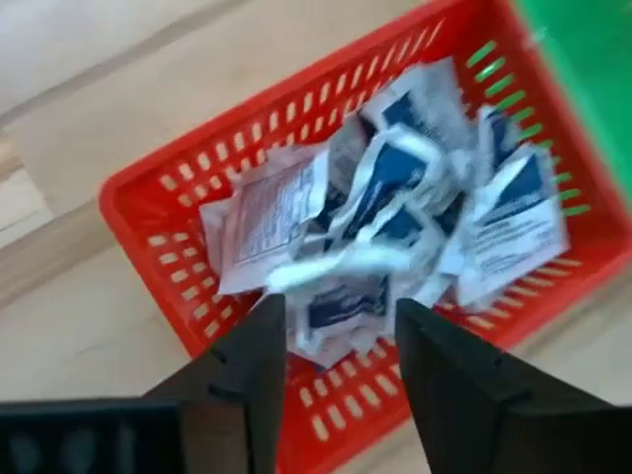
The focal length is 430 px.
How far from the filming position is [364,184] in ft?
0.464

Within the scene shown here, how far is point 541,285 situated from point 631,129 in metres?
0.121

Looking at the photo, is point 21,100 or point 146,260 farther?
point 21,100

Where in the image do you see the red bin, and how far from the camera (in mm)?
[167, 217], 160 mm

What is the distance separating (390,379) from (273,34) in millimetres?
156

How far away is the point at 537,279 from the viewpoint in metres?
0.158

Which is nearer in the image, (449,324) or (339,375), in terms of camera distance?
(449,324)

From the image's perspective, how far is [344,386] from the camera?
153mm

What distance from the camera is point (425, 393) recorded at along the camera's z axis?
8.6 centimetres

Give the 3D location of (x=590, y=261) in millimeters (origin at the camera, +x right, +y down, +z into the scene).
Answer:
(99, 9, 155)

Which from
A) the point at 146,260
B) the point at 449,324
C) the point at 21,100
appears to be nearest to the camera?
the point at 449,324

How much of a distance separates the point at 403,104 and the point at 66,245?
149 mm

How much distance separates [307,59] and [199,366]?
6.50 inches

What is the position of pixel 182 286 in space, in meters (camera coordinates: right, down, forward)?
(-0.045, 0.017, 0.142)

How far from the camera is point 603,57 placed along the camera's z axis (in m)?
0.216

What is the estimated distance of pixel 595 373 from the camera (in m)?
0.210

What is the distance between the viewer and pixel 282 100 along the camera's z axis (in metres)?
0.141

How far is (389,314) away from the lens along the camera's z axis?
0.148 metres
